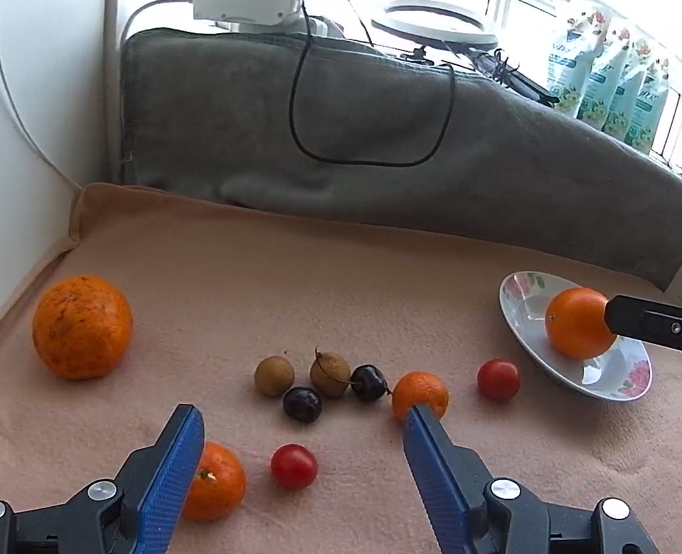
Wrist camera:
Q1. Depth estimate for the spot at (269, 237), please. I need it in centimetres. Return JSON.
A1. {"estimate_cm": 39.8}

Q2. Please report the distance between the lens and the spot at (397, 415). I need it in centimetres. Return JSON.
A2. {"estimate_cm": 23.8}

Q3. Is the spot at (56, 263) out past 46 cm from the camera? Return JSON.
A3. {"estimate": false}

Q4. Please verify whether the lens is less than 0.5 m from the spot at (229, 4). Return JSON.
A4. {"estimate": true}

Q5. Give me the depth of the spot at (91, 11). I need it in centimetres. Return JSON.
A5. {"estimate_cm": 26.9}

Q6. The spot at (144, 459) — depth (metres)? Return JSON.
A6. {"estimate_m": 0.079}

